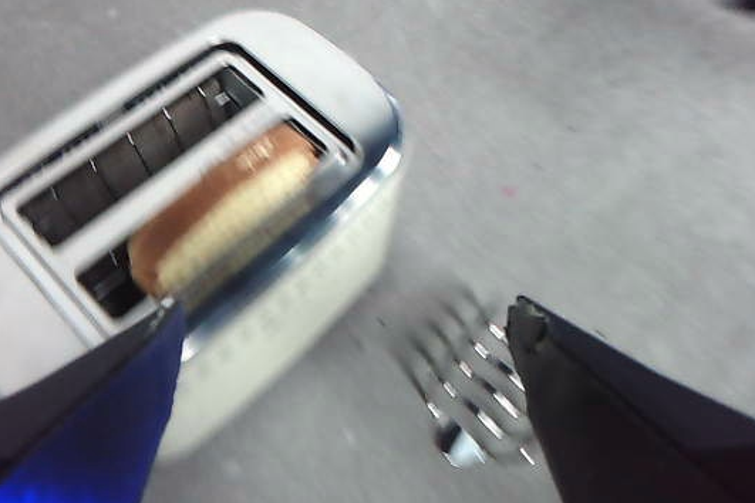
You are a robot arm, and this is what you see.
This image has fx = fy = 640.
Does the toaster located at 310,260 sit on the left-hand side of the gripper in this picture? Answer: yep
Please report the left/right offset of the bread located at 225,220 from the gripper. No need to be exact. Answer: 6 cm to the left
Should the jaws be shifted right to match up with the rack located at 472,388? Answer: yep
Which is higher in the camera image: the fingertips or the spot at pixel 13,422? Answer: the fingertips
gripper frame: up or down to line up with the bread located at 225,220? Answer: down
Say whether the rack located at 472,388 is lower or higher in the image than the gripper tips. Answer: lower
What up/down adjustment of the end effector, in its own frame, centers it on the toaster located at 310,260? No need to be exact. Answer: 8 cm down
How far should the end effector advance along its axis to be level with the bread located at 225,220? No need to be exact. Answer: approximately 16 cm
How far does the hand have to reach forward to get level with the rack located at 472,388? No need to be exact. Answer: approximately 28 cm
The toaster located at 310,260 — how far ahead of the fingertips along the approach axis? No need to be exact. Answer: approximately 19 cm
